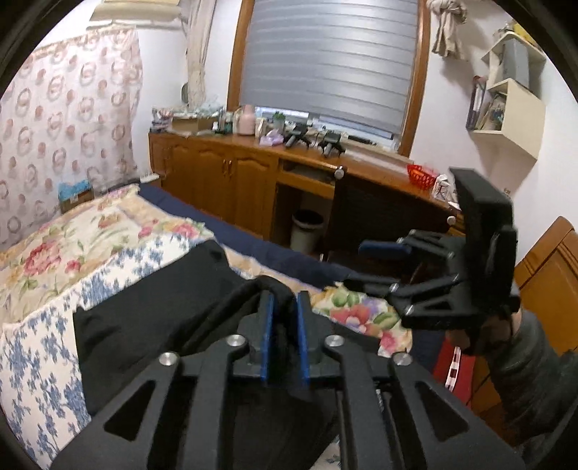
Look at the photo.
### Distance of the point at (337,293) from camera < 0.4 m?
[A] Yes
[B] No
B

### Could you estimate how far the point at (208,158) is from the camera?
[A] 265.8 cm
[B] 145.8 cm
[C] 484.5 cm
B

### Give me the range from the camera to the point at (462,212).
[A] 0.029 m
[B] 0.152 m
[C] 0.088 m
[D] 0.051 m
B

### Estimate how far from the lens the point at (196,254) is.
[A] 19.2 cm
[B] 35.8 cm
B

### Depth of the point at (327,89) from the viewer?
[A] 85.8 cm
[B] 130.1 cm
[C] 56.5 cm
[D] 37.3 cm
B

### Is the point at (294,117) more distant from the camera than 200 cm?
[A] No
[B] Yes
A

